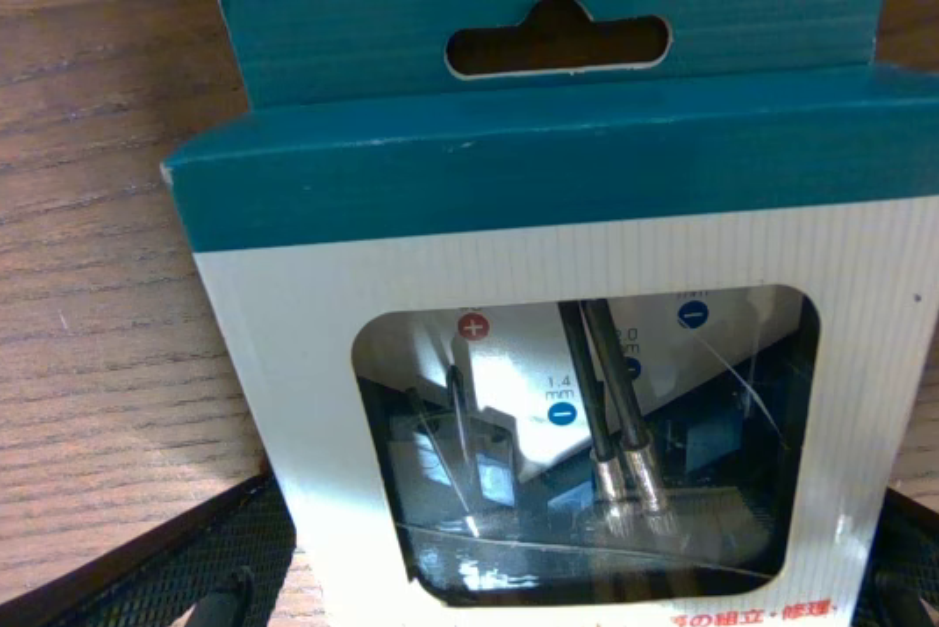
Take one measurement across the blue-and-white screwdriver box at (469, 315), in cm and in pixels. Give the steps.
Actual size ≈ 7.5 cm
Edge pixels: (216, 315), (936, 315)
Size in pixels = 936 - 216 = 720 px
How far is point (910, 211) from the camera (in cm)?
5.4
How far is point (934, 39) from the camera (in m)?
0.067
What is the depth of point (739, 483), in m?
0.075
